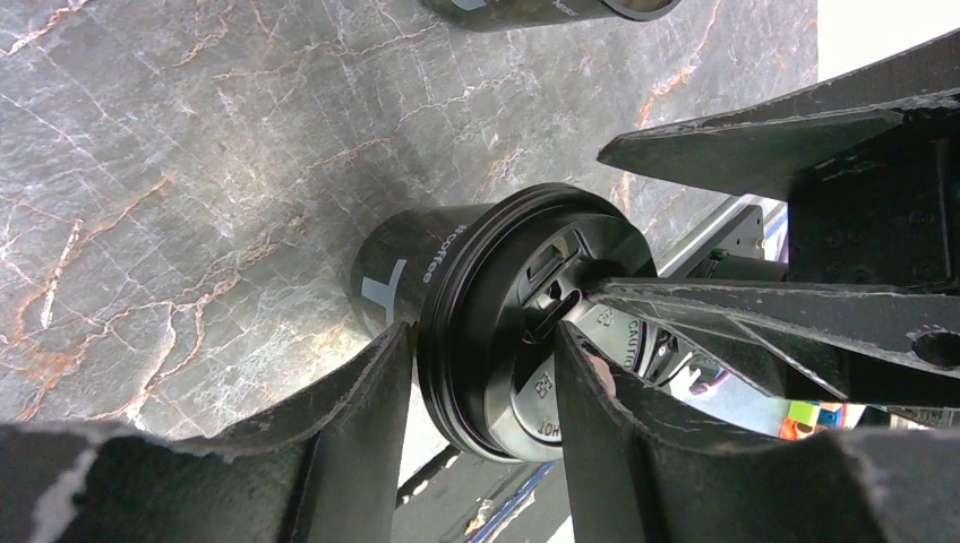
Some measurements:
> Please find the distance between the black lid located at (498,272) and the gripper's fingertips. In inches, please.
1.1
